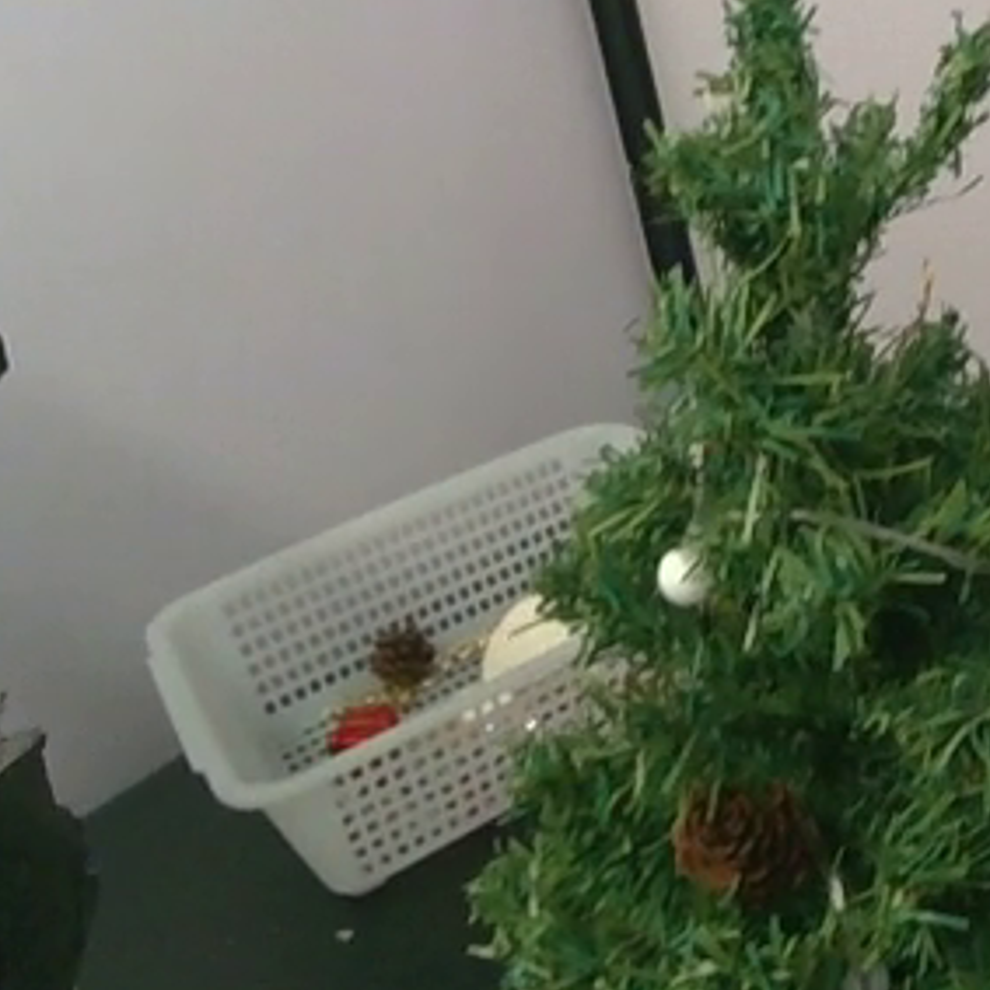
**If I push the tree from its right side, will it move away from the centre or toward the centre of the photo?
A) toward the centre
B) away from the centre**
A

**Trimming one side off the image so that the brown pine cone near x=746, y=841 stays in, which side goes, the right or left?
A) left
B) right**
A

